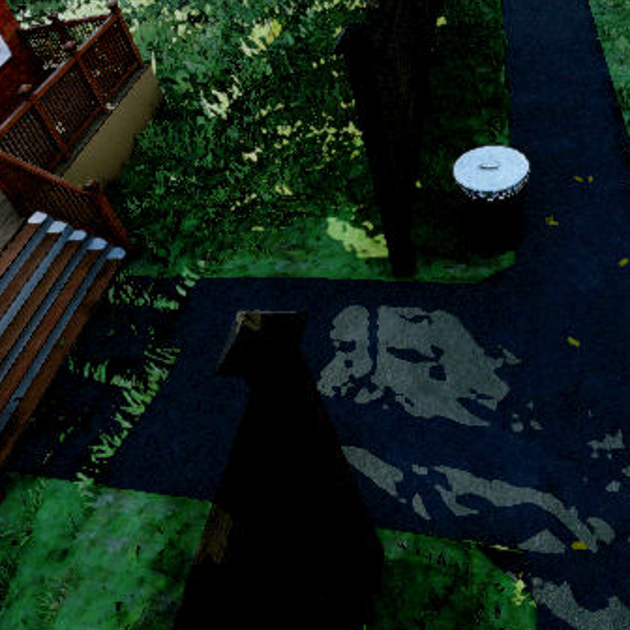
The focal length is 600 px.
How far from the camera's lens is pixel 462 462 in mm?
4795

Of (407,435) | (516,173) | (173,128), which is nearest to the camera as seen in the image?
(407,435)

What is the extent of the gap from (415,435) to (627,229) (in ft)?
9.59

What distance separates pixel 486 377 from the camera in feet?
17.0

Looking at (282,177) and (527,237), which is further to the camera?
(282,177)

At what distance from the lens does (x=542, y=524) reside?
444cm

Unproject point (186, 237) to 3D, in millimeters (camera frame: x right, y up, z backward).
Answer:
(-1553, 965, -7106)

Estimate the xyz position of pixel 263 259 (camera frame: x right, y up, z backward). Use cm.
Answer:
(-57, 64, -657)

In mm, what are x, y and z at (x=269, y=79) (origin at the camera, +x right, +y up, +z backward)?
(-739, 3776, -9062)

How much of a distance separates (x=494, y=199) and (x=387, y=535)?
2.89 metres

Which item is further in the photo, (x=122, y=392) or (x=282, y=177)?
(x=282, y=177)

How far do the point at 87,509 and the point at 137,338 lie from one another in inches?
66.4

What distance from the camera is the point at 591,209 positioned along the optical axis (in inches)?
239

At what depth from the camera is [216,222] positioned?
7164 millimetres

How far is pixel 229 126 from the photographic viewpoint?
330 inches

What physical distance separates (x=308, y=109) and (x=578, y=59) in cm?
373

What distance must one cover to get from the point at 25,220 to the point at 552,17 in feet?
26.2

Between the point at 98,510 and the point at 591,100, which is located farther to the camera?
the point at 591,100

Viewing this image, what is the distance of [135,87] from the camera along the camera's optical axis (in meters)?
8.62

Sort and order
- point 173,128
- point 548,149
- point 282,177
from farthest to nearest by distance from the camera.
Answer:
1. point 173,128
2. point 282,177
3. point 548,149

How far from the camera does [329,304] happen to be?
5961mm

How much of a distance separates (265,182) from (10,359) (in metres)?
3.49

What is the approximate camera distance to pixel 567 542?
4.34 metres
